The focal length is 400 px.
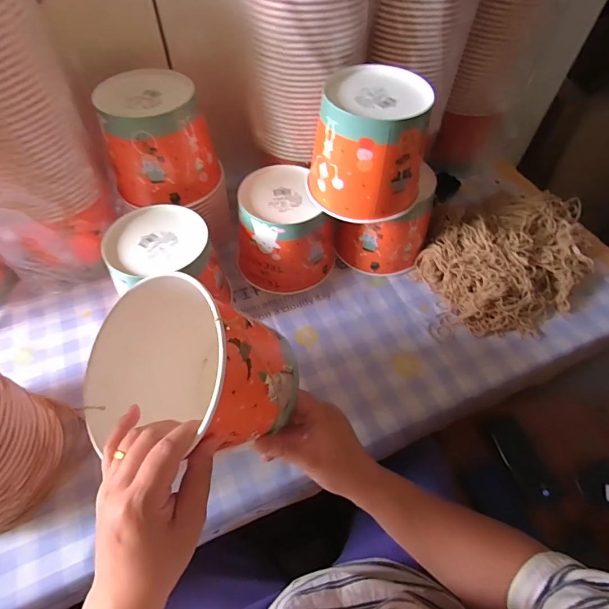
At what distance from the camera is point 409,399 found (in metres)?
0.541

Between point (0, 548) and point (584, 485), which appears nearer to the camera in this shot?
point (0, 548)

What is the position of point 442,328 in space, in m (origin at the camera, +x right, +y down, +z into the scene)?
(0.211, 0.036, 0.605)

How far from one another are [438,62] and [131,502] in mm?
635

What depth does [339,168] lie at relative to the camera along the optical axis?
0.494 metres

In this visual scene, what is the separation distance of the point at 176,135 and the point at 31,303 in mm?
353

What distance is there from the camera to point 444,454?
75.6 centimetres

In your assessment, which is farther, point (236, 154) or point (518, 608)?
point (236, 154)

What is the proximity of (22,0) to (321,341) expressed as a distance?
1.693 ft

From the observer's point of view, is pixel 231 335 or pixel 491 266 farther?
pixel 491 266

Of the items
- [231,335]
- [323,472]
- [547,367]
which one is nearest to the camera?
[231,335]

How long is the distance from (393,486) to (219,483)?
208 mm

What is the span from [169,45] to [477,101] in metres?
0.515

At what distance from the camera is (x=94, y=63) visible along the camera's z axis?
2.132ft

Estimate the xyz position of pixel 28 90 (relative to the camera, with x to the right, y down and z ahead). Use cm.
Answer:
(-29.3, -22.8, 42.2)

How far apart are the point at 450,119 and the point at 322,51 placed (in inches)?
12.75

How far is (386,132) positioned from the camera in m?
0.448

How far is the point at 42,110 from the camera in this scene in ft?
1.451

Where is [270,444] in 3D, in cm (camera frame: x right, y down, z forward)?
(-3.2, 13.4, 37.9)

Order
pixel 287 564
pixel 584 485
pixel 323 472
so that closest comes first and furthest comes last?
pixel 323 472
pixel 584 485
pixel 287 564

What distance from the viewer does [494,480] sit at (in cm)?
72.6

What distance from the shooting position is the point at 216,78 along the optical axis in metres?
0.633

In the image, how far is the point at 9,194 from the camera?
0.476 m
